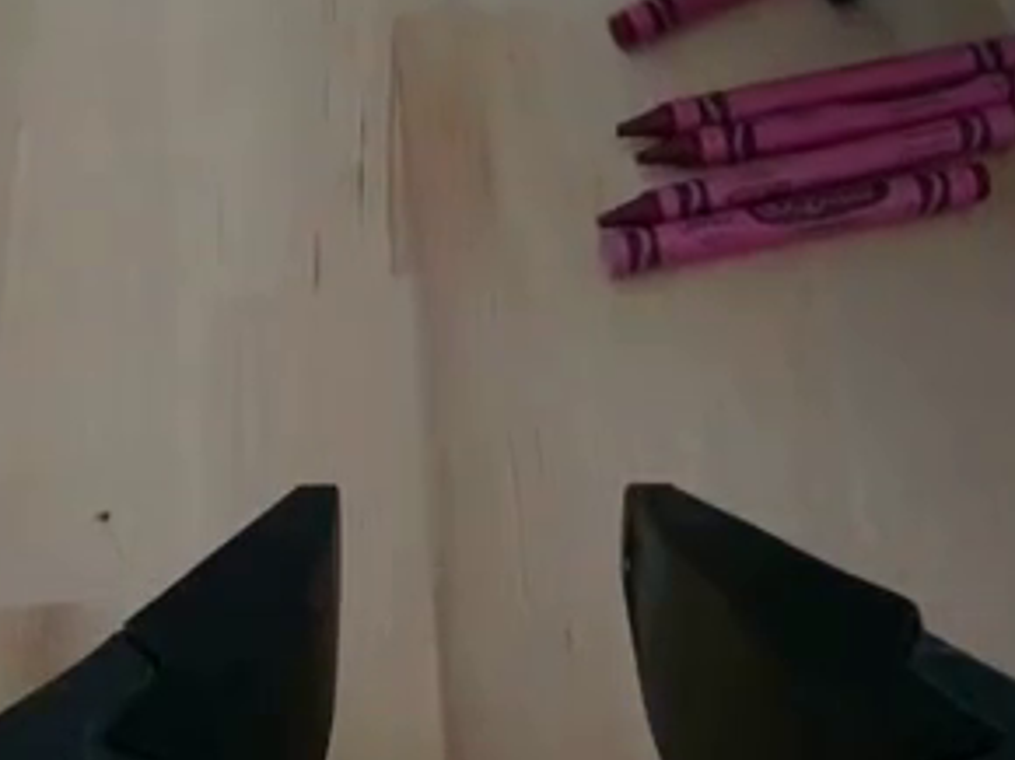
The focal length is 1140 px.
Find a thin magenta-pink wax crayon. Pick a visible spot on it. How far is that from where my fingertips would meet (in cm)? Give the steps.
Where the fingertips would meet: at (504, 544), depth ≈ 11.0 cm
Thin magenta-pink wax crayon: at (876, 201), depth ≈ 23.5 cm
Ahead = object depth - fingertip depth = 23.5 - 11.0 = 12.5 cm
Right of the fingertips ≈ 8.9 cm
Down from the fingertips ≈ -4.9 cm
Straight-line distance = √(ahead² + right² + down²) = √(12.5² + 8.9² + (-4.9)²) = 16.1 cm
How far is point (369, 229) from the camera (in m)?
0.252
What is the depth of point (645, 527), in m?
0.098
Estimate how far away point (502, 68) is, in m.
0.268
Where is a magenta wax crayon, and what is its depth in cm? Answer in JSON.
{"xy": [988, 131], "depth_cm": 24.0}
